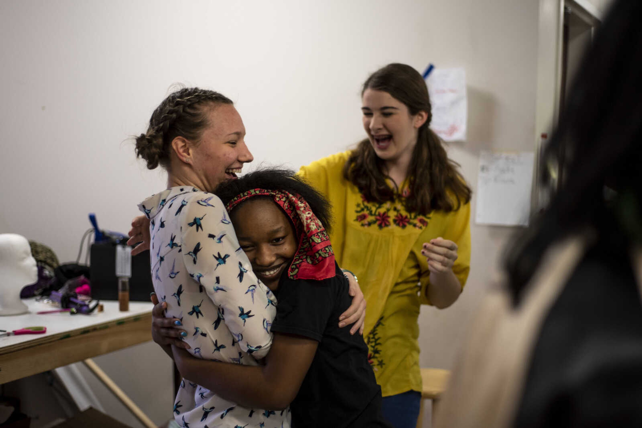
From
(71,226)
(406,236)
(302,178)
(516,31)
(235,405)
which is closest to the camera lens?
(235,405)

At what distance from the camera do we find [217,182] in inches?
44.8

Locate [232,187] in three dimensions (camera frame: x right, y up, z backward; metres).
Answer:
(-0.18, 0.05, -1.07)

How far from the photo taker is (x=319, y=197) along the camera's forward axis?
3.87 ft

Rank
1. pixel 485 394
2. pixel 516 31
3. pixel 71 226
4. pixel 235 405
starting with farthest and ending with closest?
pixel 71 226, pixel 516 31, pixel 235 405, pixel 485 394

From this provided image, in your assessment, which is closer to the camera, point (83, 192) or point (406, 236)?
point (406, 236)

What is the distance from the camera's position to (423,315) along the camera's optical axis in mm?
2662

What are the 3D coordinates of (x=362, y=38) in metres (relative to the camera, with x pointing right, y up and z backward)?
(0.22, 0.92, -2.73)

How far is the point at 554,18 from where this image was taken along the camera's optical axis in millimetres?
2389

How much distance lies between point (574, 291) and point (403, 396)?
1.41 meters

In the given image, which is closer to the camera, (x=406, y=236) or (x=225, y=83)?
(x=406, y=236)

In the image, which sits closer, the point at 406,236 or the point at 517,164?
the point at 406,236

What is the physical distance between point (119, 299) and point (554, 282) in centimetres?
203

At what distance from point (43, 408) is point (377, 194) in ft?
7.26

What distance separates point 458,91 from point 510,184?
525 mm

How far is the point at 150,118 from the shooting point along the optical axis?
1162 mm

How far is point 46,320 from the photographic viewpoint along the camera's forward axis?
1.88 metres

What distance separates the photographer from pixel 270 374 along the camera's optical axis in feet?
2.94

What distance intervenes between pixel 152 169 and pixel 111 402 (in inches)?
89.4

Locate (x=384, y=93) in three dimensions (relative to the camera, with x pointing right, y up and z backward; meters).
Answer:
(0.21, 0.40, -1.71)

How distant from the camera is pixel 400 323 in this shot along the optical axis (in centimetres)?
164

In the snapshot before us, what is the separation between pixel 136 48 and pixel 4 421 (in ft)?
6.52

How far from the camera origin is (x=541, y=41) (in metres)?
2.45
